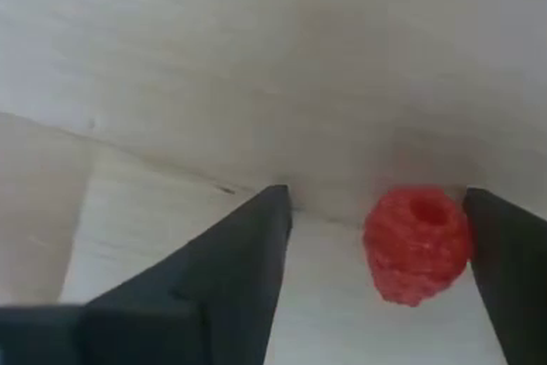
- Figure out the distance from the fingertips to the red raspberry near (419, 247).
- Approximately 0.022 meters
